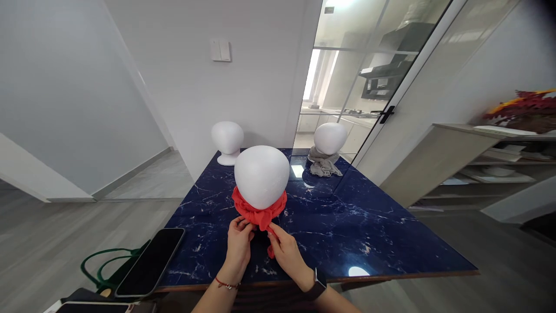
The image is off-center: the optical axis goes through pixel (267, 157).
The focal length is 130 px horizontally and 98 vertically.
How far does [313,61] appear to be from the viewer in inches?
109.08

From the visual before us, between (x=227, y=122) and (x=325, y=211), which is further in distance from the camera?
(x=227, y=122)

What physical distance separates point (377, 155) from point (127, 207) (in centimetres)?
250.3

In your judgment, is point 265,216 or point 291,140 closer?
point 265,216

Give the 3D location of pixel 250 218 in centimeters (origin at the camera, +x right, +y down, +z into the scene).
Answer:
(-4.4, 21.1, 35.0)

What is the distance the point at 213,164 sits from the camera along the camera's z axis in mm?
737

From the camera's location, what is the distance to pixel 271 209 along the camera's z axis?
0.386 metres

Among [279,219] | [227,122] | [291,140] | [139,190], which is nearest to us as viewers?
[279,219]

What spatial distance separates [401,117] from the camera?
1039 millimetres

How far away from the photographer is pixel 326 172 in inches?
26.31

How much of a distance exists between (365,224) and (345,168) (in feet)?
1.224

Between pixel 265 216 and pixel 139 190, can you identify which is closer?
pixel 265 216

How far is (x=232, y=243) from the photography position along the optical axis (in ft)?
1.007

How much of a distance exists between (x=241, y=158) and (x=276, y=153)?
98mm

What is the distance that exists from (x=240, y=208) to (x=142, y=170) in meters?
2.272

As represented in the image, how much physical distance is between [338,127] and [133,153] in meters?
2.332

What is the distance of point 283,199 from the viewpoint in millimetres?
431

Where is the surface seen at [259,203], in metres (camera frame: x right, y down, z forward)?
(-0.018, 0.154, 0.340)

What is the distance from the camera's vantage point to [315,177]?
25.63 inches

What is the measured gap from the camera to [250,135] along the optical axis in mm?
842

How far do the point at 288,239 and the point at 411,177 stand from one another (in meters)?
1.388

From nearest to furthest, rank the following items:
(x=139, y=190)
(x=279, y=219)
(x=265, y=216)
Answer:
(x=265, y=216) → (x=279, y=219) → (x=139, y=190)

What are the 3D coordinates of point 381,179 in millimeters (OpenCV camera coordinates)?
(1149, 295, 1348)
